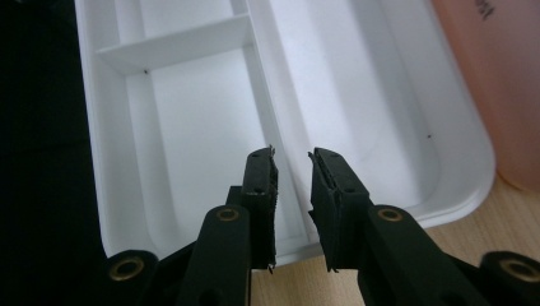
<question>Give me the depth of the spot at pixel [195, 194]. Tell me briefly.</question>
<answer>Somewhere near 13.7cm.</answer>
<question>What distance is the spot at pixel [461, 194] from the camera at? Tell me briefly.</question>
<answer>11.2cm, roughly.</answer>
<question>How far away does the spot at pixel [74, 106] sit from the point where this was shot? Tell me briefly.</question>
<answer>15.3cm or so.</answer>
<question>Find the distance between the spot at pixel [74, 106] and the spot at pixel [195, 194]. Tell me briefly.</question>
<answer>About 8.7cm.</answer>
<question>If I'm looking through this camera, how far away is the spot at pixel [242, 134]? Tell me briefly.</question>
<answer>It's roughly 13.8cm from the lens.</answer>
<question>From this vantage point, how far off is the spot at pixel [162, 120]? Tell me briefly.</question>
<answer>That's 14.8cm.</answer>
